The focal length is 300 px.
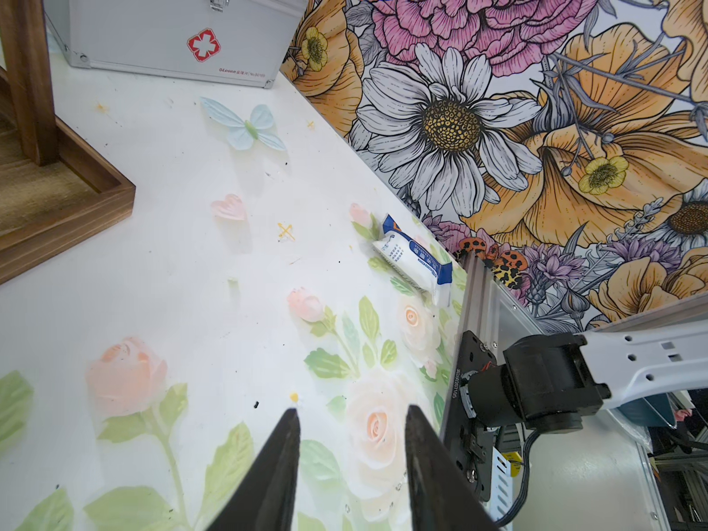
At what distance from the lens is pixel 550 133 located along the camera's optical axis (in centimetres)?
47.5

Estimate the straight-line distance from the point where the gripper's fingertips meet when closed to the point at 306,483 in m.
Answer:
0.20

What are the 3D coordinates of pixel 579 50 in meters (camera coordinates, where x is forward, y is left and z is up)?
(0.411, -0.320, 0.286)

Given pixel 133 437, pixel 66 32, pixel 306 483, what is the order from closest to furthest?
1. pixel 133 437
2. pixel 306 483
3. pixel 66 32

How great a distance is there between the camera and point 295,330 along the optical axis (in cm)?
30.5

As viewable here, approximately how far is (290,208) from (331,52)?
347mm

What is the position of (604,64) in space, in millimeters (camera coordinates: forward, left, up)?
(408, -352, 264)

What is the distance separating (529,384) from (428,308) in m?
0.17

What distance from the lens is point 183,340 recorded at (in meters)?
0.24

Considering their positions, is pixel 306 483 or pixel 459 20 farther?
pixel 459 20

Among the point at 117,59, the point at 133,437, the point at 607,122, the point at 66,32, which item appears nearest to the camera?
the point at 133,437

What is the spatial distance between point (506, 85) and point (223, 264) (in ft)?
1.60

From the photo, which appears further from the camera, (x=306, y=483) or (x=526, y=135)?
(x=526, y=135)

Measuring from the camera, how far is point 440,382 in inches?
15.45

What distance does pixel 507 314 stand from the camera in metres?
0.59

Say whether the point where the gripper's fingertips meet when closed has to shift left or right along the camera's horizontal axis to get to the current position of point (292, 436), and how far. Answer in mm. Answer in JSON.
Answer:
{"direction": "left", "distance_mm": 18}

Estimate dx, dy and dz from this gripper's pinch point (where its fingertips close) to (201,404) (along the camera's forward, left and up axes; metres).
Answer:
(0.134, 0.117, -0.051)

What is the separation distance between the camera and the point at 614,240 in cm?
51.7

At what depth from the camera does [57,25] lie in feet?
0.94

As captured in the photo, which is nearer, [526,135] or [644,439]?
[526,135]

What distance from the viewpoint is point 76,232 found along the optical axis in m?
0.22

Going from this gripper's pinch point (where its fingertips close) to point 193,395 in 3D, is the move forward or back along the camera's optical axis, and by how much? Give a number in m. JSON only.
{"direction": "forward", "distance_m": 0.134}

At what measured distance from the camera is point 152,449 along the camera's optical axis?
20.4 centimetres

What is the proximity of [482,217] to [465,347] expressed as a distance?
264 mm

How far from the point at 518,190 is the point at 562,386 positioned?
354 millimetres

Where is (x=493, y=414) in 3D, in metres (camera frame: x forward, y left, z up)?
(0.359, -0.167, -0.166)

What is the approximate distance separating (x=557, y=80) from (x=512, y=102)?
0.205 feet
